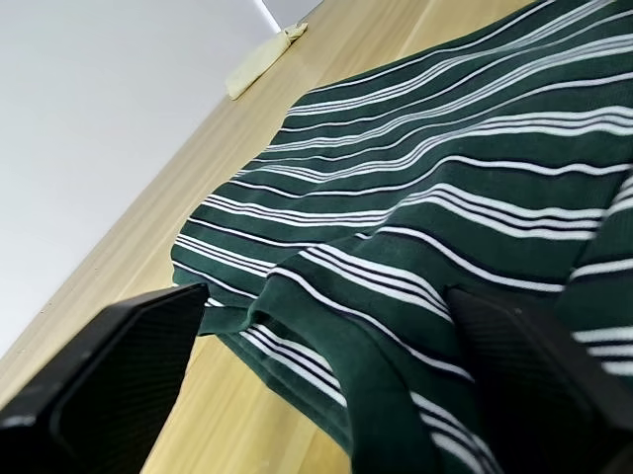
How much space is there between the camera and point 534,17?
168mm

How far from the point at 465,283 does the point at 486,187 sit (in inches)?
1.81

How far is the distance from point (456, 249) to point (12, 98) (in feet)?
2.304

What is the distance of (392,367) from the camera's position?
0.080 m

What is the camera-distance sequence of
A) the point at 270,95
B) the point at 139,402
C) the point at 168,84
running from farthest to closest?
the point at 168,84
the point at 270,95
the point at 139,402

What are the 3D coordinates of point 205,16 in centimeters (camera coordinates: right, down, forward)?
(-26.4, -54.1, 67.4)

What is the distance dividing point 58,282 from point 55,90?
1.108 feet

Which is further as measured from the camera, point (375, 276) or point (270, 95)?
point (270, 95)

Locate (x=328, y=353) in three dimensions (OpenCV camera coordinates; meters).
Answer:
(0.002, 0.030, 0.091)

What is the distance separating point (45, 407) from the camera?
4.4cm

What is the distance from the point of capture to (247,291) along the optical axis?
172 mm

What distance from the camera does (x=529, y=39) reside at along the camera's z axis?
0.161 m

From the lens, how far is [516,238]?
0.091 meters

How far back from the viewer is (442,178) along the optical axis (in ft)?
0.409

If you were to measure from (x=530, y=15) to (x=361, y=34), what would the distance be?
0.796 feet

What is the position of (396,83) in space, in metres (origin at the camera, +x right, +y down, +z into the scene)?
(0.054, -0.128, 0.222)

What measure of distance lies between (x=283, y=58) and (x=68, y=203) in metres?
0.470

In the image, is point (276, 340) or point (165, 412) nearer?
point (165, 412)

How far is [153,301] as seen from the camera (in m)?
0.070

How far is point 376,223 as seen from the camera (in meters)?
0.149

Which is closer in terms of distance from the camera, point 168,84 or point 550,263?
point 550,263

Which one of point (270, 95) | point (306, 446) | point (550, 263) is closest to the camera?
point (550, 263)

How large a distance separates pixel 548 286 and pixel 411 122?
0.444 ft
